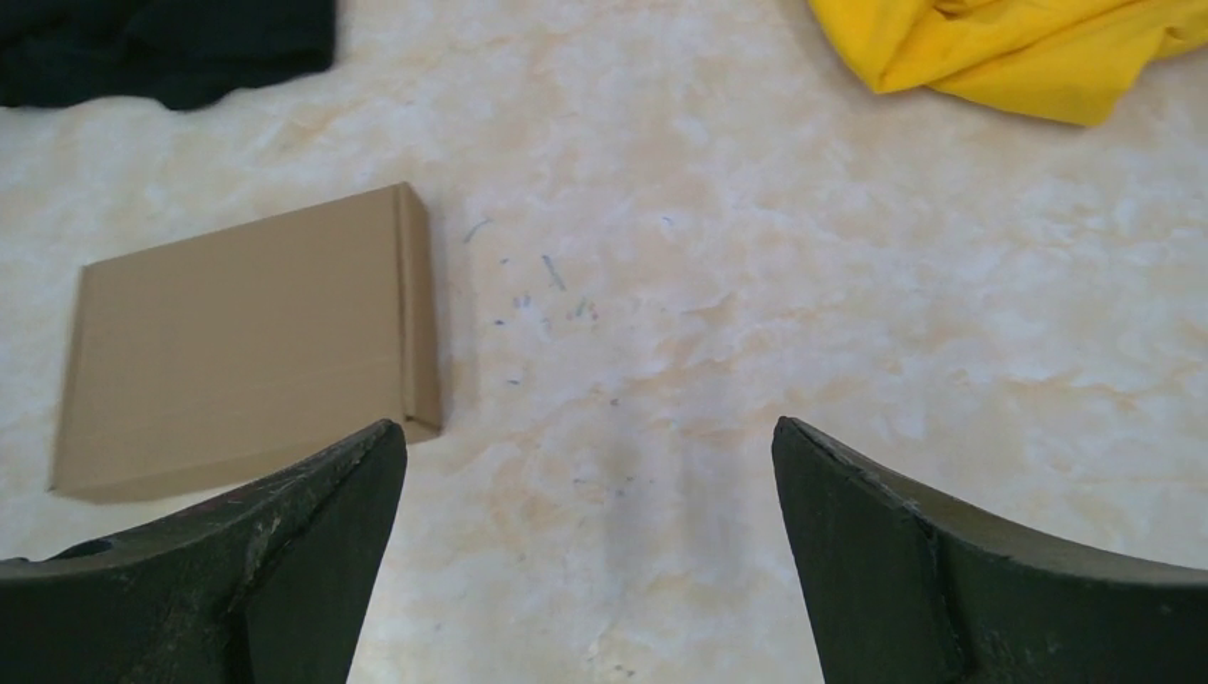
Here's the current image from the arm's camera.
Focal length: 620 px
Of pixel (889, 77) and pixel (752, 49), pixel (752, 49) is lower.
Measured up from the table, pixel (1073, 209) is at 0.000 m.
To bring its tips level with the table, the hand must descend 0.145 m.
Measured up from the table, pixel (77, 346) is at 0.032 m.
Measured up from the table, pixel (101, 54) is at 0.020 m.
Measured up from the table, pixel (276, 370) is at 0.032 m.
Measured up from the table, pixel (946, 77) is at 0.017 m.
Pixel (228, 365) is 0.032 m above the table.
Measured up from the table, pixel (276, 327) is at 0.032 m.
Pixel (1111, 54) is 0.046 m above the table.
